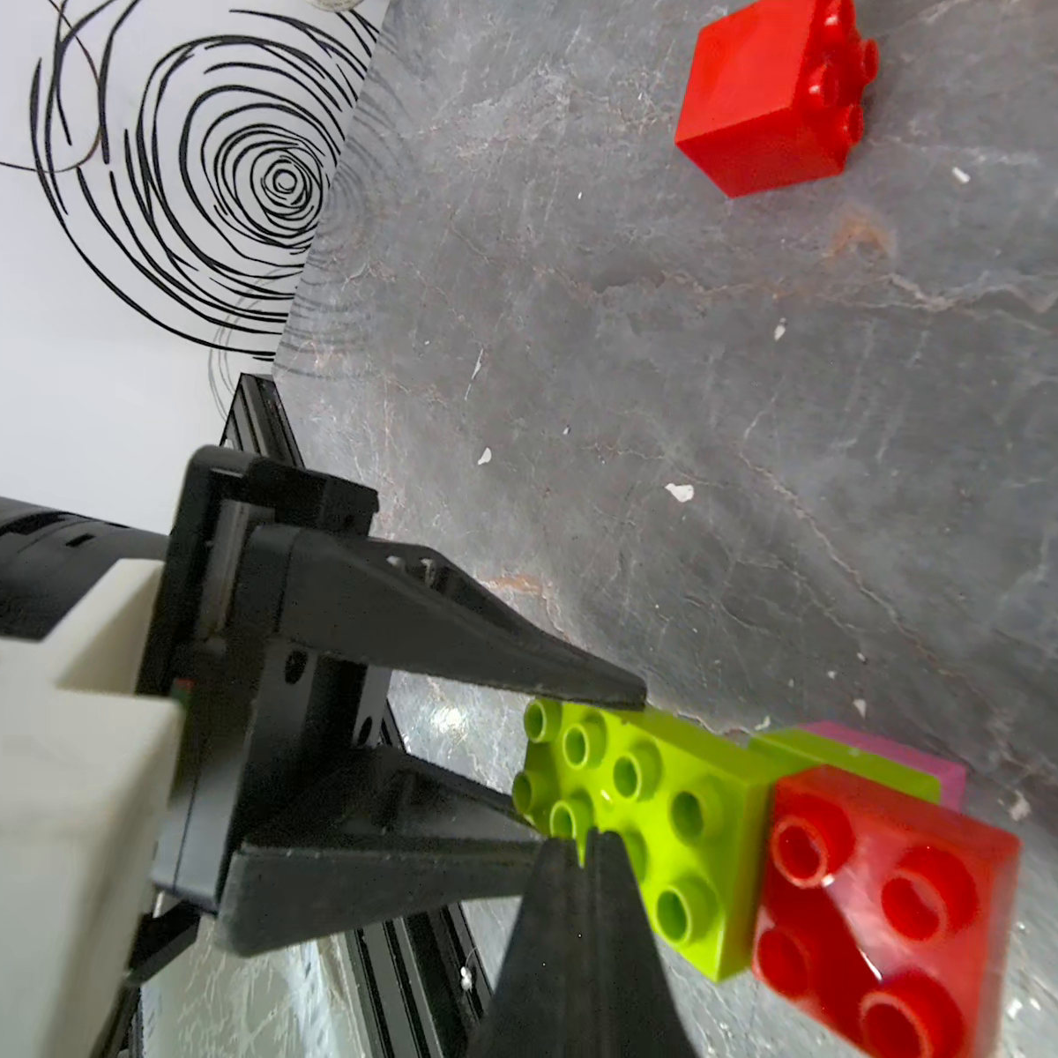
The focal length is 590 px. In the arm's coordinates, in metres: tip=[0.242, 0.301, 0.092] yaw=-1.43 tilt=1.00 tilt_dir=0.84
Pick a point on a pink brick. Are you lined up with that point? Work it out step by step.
Pink brick: at (908, 761)
Where the gripper would land if it went straight down: (581, 864)
Offset right in the image ≈ 0.029 m
Offset up in the image ≈ 0.012 m
Image right, in the arm's axes = (cos(yaw), sin(yaw)) = (cos(-1.43), sin(-1.43)) = (0.140, -0.990)
Image up, in the arm's axes = (-sin(yaw), cos(yaw)) = (0.990, 0.140)
Move = offset right × image right + offset up × image up = 0.029 × (0.140, -0.990) + 0.012 × (0.990, 0.140) = (0.016, -0.027) m
Target = tip + move = (0.242, 0.301) + (0.016, -0.027) = (0.258, 0.274) m
Distance to move = √(0.016² + (-0.027)²) = 0.031 m
Lined up (within 0.02 m)? 0.031 ≥ 0.02, so no
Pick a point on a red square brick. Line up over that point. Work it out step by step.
Red square brick: at (886, 905)
Where the gripper would land if it went straight down: (581, 864)
Offset right in the image ≈ 0.037 m
Offset up in the image ≈ -0.002 m
Image right, in the arm's axes = (cos(yaw), sin(yaw)) = (cos(-1.43), sin(-1.43)) = (0.140, -0.990)
Image up, in the arm's axes = (-sin(yaw), cos(yaw)) = (0.990, 0.140)
Move = offset right × image right + offset up × image up = 0.037 × (0.140, -0.990) + (-0.002) × (0.990, 0.140) = (0.003, -0.037) m
Target = tip + move = (0.242, 0.301) + (0.003, -0.037) = (0.245, 0.264) m
Distance to move = √(0.003² + (-0.037)²) = 0.037 m
Lined up before moving (within 0.02 m)? 0.037 ≥ 0.02, so no
